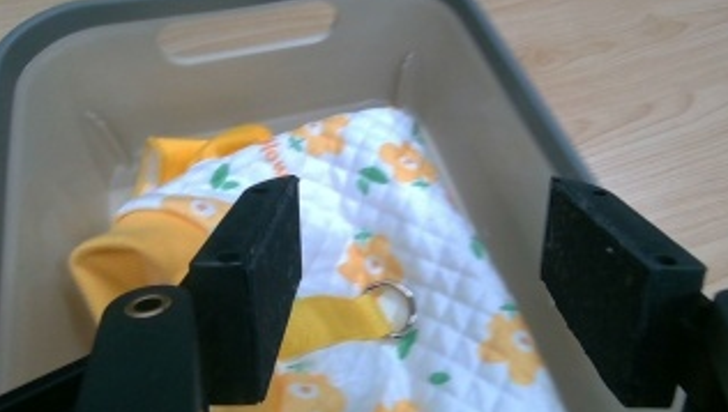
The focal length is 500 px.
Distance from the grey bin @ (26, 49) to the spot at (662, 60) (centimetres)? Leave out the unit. 36.7
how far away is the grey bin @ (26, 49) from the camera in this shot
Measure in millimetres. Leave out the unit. 193
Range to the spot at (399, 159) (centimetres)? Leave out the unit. 22.4
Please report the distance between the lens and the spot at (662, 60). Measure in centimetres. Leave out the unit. 33.4
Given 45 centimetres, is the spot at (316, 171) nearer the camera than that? Yes
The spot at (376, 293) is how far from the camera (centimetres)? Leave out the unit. 20.9
